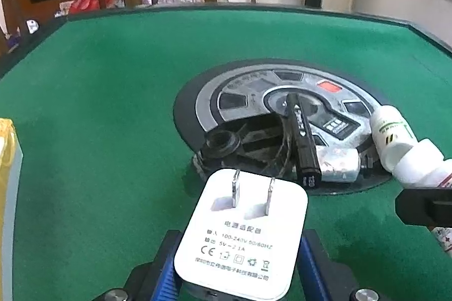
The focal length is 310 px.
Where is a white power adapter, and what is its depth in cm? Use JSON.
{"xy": [237, 253], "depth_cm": 9.9}
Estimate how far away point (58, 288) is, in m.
0.148
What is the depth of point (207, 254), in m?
0.099
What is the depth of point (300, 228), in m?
0.107
